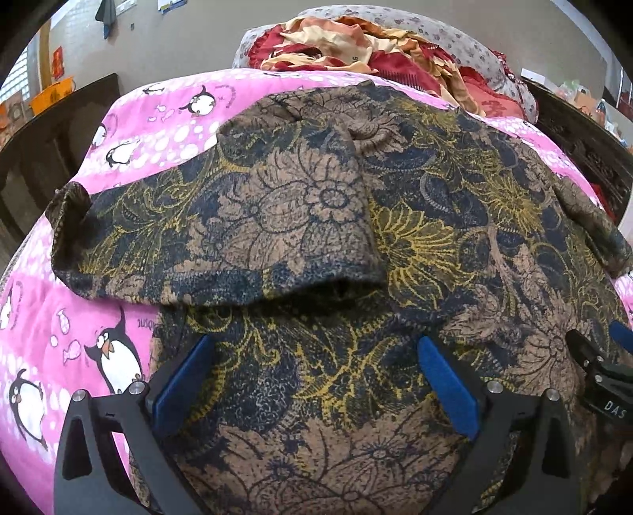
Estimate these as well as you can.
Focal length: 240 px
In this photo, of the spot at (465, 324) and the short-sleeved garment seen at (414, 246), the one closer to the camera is the spot at (465, 324).
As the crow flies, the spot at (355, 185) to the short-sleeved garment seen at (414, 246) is 5 centimetres.
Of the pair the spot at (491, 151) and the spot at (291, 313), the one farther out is the spot at (491, 151).
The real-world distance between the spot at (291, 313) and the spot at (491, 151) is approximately 28 centimetres.
